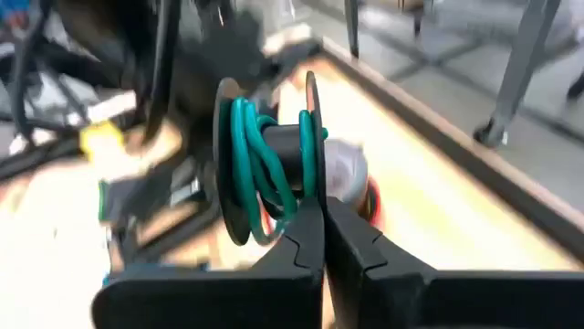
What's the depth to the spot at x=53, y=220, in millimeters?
466 mm

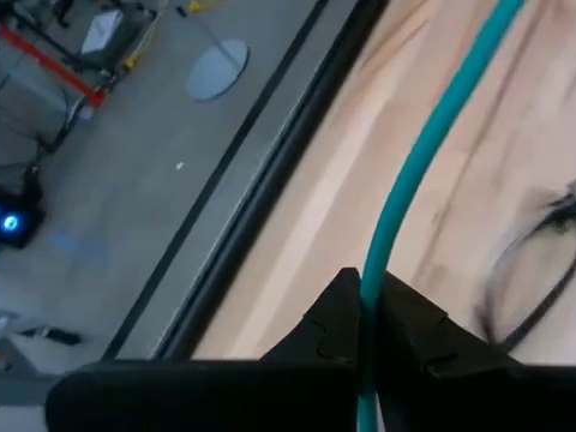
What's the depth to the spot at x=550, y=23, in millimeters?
281 mm

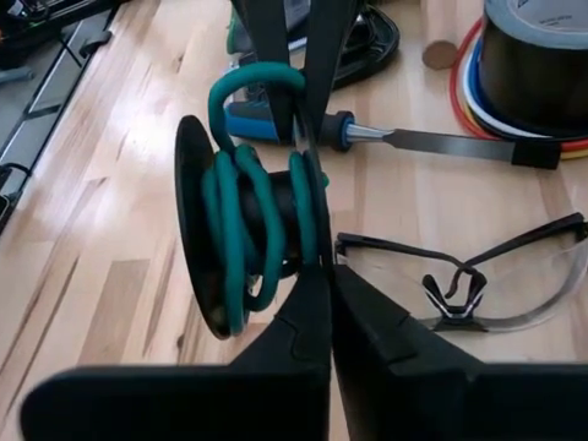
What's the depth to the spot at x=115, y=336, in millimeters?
308 mm

